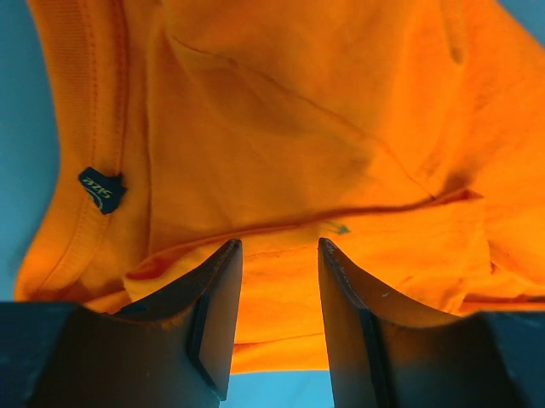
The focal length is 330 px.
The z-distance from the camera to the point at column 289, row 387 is 274 millimetres.
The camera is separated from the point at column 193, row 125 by 116 millimetres.
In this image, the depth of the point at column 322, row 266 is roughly 134 millimetres.
